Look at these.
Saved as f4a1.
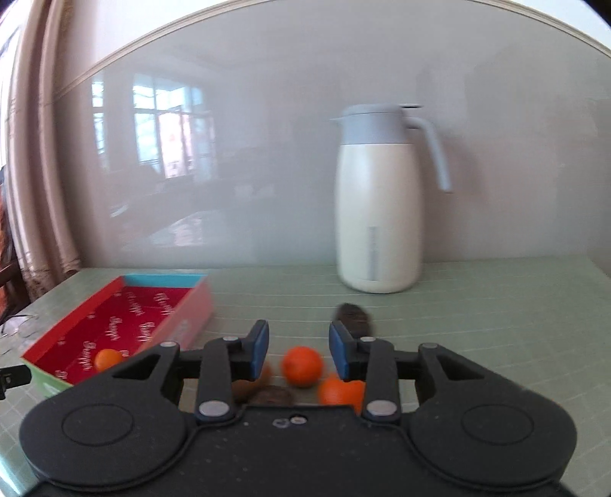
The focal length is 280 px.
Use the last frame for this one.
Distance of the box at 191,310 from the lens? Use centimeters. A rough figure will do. 33
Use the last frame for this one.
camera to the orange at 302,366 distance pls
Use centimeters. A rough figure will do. 25
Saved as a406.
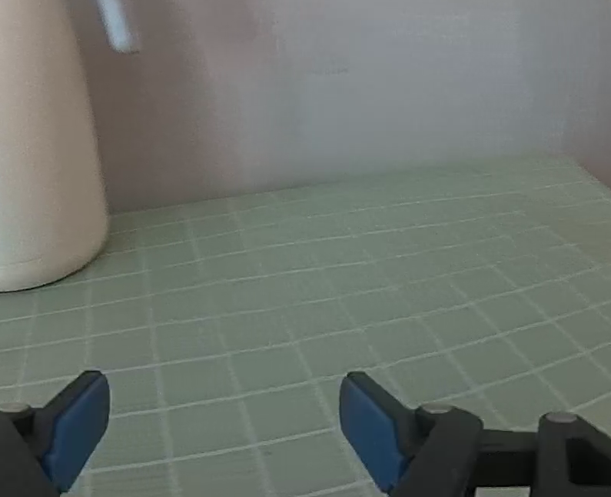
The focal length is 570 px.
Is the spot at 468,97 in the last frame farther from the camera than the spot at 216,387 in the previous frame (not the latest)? Yep
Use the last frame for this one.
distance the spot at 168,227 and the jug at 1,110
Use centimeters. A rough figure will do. 17
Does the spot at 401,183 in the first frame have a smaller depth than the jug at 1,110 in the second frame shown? Nope
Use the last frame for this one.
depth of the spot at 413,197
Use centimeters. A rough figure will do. 48
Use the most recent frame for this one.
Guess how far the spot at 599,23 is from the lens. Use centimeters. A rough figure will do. 54
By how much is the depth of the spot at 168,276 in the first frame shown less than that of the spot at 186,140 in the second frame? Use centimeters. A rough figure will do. 8
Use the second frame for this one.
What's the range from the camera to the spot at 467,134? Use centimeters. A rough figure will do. 55
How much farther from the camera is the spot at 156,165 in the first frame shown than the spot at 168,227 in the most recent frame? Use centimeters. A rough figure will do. 11
